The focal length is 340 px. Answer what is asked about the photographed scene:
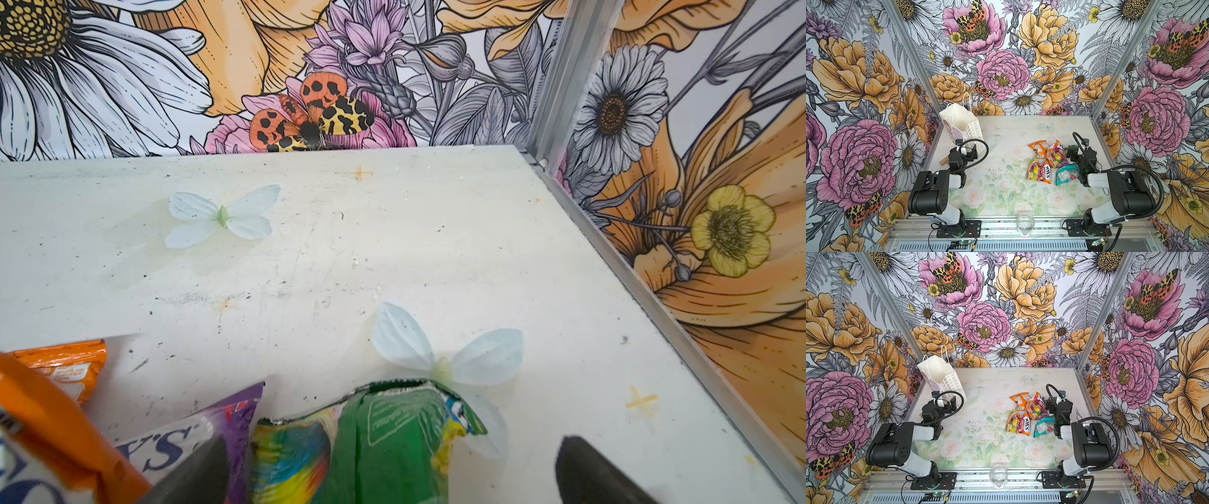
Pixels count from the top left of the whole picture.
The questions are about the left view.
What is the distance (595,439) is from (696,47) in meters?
0.306

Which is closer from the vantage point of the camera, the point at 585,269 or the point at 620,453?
the point at 620,453

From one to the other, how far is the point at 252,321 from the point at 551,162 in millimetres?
421

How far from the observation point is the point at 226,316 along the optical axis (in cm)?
23.2

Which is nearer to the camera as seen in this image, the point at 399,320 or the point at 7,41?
the point at 399,320

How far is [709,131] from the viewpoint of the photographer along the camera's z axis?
0.931 ft

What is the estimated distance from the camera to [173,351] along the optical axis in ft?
0.691

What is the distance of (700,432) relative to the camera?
197 mm

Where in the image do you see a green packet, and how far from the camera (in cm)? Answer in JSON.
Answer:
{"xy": [389, 482], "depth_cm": 10.8}

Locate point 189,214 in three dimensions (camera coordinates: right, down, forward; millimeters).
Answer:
(-199, -32, 307)

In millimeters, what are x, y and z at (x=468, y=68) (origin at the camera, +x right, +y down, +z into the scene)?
(78, -204, 412)

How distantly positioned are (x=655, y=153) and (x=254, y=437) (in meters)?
0.397

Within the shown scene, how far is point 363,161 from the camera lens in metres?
0.392

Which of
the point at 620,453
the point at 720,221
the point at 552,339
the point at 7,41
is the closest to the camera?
the point at 620,453

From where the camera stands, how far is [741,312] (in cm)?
26.5

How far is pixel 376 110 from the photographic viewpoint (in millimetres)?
423

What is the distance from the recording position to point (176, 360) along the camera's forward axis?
206mm

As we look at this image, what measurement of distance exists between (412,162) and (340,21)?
0.155m
